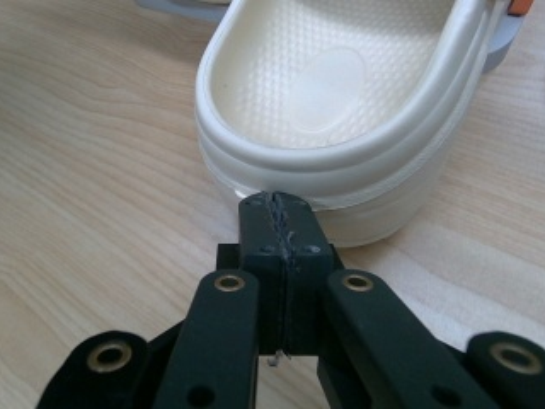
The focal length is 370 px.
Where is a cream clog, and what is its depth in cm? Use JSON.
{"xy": [341, 103], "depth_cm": 13.7}
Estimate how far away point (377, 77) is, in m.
0.136
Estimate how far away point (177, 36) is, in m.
0.231
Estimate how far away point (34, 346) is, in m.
0.158
